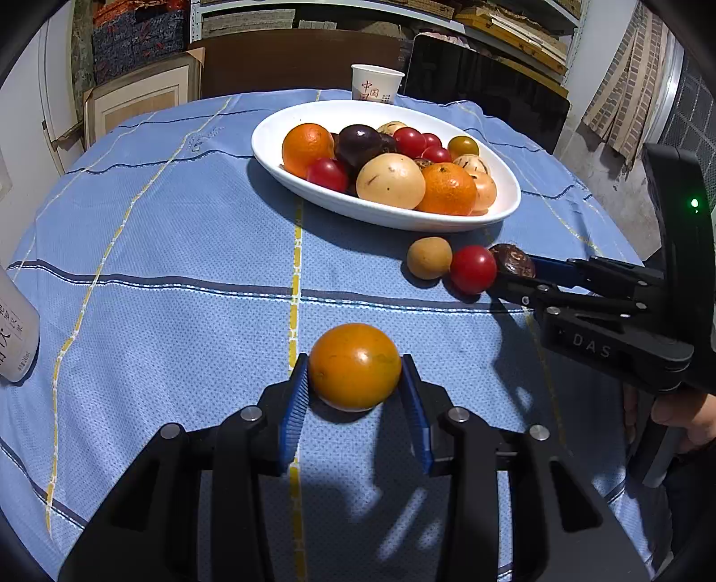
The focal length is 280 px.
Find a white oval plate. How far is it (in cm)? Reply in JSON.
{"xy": [334, 116], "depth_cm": 28.0}
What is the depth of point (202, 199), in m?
0.19
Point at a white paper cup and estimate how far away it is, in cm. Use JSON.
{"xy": [374, 83], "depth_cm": 27.5}
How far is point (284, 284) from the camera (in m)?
0.15
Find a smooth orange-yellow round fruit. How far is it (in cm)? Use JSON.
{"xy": [354, 362], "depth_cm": 9.8}
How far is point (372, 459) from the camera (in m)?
0.11
